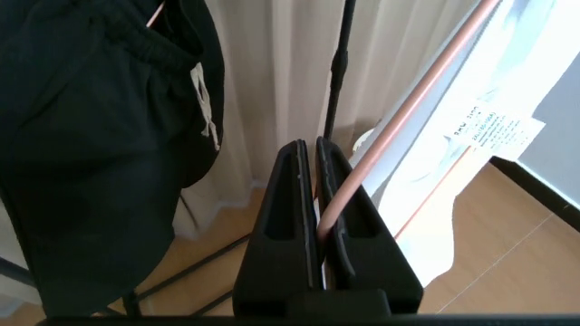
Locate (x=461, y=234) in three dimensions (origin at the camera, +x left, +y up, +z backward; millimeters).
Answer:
(-685, -280, -1147)

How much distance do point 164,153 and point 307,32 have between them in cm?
56.4

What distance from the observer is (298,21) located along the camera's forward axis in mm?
766

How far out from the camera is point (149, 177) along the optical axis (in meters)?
0.39

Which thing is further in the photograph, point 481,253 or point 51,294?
point 481,253

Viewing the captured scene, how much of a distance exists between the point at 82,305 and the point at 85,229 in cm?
13.5

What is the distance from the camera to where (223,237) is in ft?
4.07

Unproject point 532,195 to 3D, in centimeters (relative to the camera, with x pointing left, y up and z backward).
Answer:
(-101.4, -13.0, -120.5)

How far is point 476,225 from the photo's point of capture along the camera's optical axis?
3.836 feet

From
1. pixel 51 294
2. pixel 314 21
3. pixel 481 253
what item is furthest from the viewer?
pixel 481 253

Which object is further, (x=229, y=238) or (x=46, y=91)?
(x=229, y=238)

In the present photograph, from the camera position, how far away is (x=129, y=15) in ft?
0.98

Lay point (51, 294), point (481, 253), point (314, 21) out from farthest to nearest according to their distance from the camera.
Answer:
point (481, 253) → point (314, 21) → point (51, 294)

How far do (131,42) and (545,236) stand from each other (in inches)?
57.77

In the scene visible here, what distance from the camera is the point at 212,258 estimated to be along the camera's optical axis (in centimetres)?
118.3

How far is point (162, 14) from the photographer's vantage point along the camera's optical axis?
1.311 ft

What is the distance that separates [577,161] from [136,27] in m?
1.38

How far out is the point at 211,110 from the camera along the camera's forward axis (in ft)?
1.64

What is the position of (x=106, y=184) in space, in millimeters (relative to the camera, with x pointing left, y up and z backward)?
(210, -24, -340)

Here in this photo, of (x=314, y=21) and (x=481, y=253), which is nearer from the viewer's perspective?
(x=314, y=21)

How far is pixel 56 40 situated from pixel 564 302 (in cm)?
145.3

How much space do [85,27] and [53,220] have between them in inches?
8.06

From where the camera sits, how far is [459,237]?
114.6 cm
